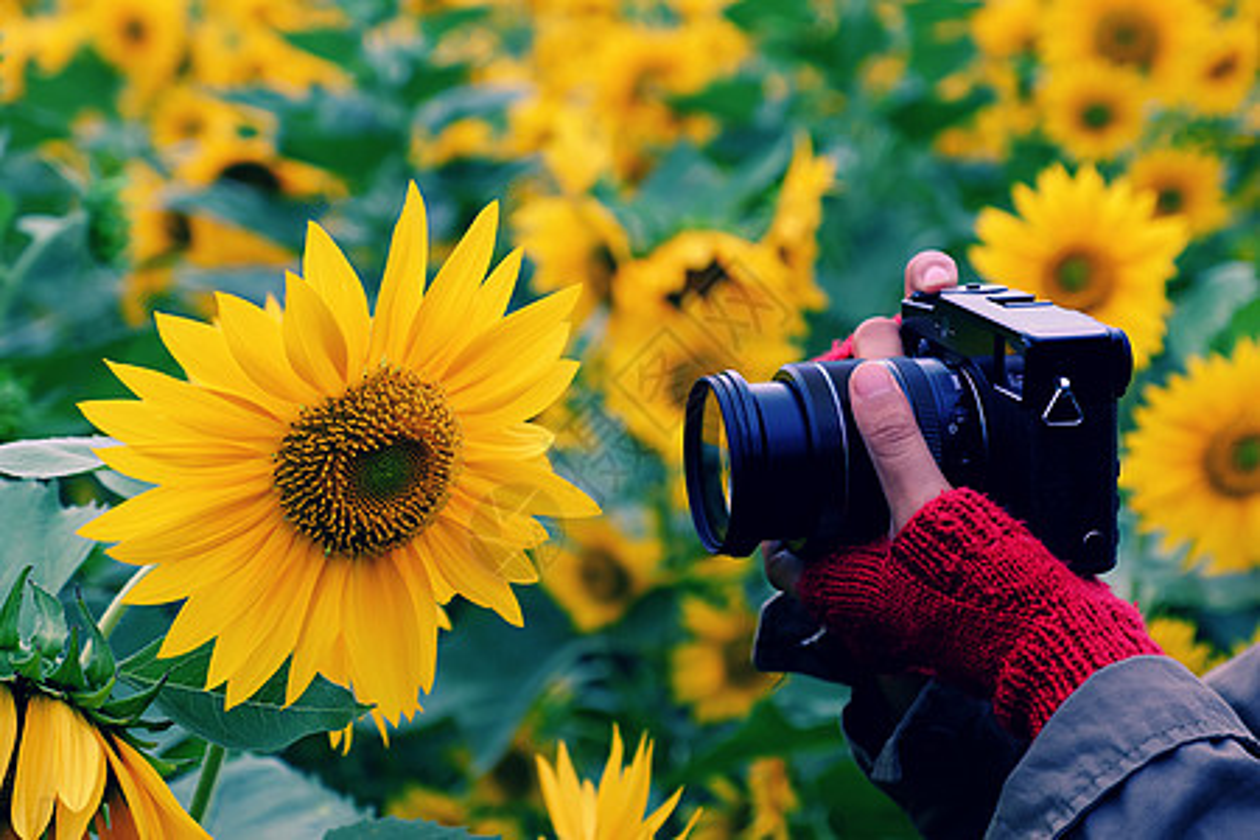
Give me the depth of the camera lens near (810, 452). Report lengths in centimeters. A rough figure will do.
77
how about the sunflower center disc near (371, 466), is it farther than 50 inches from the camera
No.
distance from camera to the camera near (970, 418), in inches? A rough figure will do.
31
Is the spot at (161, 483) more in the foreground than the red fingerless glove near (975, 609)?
Yes.
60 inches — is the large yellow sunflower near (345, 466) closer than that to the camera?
Yes.
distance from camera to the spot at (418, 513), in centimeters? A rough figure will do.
68
